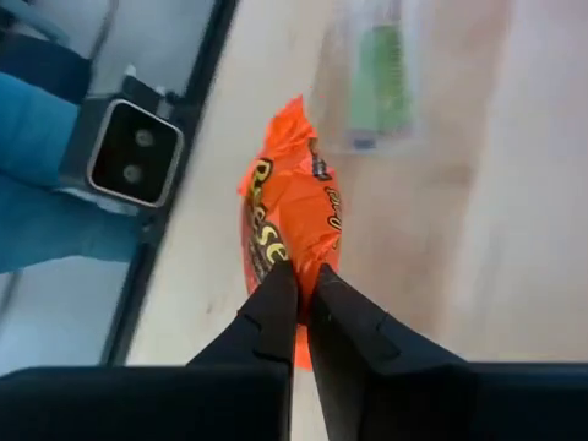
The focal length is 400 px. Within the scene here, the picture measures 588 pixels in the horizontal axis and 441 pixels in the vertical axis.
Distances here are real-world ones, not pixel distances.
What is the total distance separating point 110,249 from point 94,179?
751mm

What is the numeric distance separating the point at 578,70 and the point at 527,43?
20 mm

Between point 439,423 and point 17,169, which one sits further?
point 17,169

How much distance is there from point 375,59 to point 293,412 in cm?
15.2

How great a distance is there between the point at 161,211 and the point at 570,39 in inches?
7.36

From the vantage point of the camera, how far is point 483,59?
0.155 m

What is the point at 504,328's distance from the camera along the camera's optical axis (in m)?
0.132

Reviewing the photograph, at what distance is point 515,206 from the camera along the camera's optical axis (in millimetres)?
139

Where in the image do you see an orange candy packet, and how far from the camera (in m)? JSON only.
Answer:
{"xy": [292, 227], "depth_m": 0.104}

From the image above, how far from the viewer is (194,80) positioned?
0.226 metres

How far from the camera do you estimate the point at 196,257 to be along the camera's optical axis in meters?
0.198

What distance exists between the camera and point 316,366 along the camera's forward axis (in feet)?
0.291

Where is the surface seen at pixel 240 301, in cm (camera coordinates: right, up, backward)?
(-2.5, -3.7, -18.0)

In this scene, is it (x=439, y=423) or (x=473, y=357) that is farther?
(x=473, y=357)

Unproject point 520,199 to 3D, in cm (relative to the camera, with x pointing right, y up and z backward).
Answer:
(7.6, 0.7, -13.9)

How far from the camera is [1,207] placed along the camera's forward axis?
0.581m

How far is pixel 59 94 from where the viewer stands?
3.045ft

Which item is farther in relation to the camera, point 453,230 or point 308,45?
point 308,45
